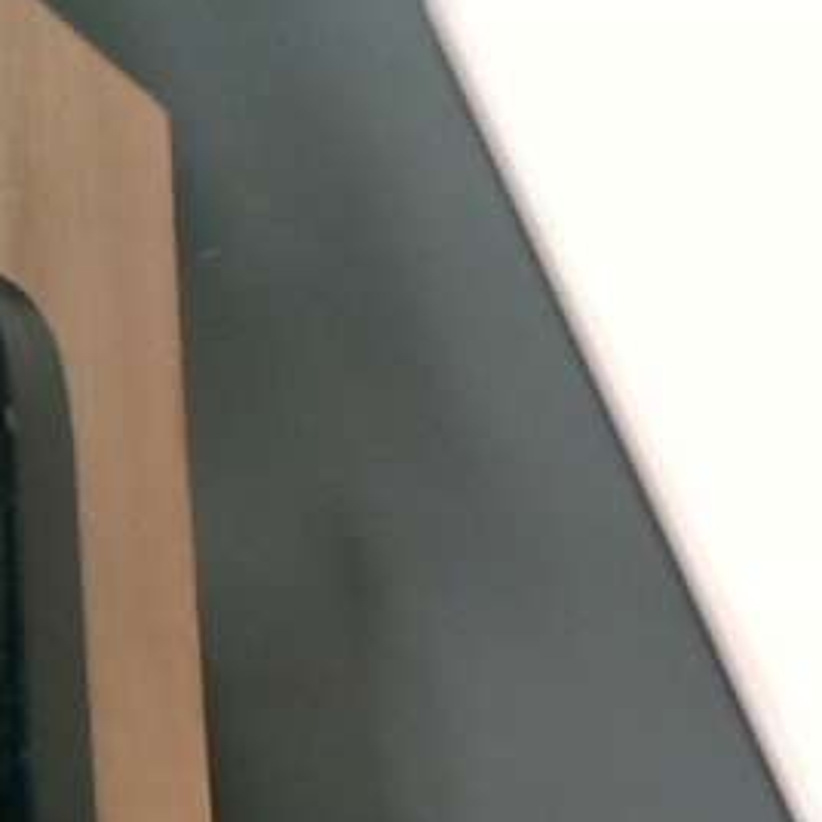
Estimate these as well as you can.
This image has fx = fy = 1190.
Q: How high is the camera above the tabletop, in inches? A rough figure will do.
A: 15
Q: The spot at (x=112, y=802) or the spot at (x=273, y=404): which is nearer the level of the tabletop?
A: spot at (x=273, y=404)
